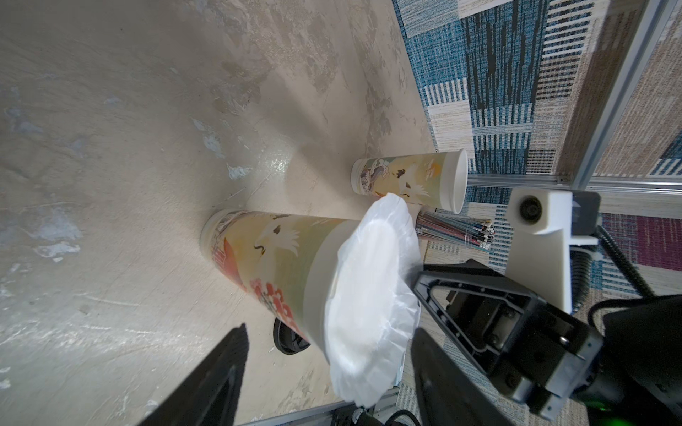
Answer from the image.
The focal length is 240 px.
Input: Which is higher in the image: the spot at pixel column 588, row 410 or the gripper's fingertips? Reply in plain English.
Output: In the image, the gripper's fingertips appear higher than the spot at pixel column 588, row 410.
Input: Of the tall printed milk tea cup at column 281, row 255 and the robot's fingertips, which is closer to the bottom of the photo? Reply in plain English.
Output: The robot's fingertips are nearer the bottom of the photo than the tall printed milk tea cup at column 281, row 255.
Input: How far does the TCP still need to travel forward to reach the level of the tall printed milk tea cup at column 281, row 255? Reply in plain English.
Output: 52 mm in the pointing direction.
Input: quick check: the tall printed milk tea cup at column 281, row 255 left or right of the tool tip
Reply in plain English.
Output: Left, judging by the image.
